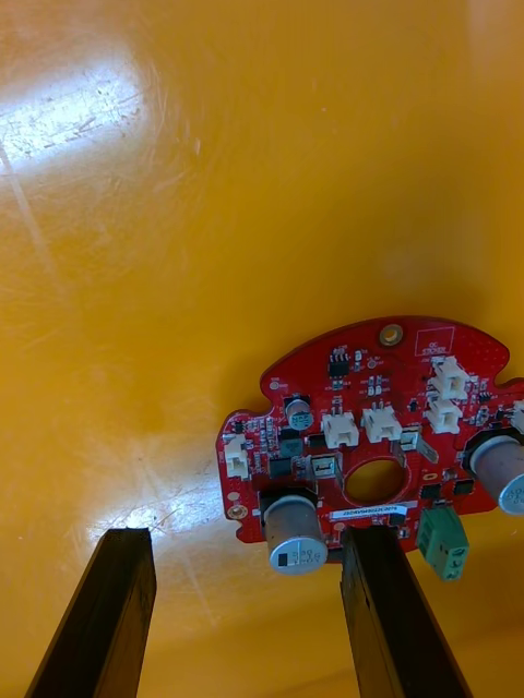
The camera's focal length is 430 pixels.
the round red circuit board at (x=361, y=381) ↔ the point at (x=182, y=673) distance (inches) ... 5.2
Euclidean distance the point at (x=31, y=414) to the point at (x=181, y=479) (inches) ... 1.8
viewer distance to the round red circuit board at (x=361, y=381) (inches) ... 4.4
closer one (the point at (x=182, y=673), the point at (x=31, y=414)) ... point at (x=31, y=414)
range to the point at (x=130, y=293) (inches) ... 4.4
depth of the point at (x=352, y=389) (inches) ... 4.4
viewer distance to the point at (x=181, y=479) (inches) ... 5.1
